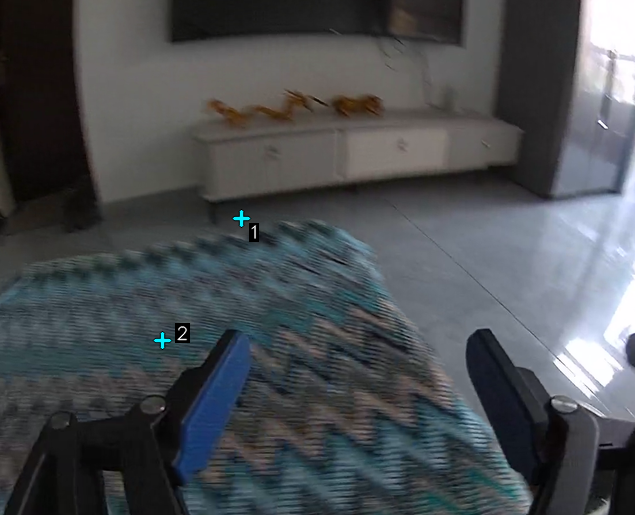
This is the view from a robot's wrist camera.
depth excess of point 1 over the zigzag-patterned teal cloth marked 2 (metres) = 1.21
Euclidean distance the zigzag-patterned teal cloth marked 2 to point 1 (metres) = 1.25
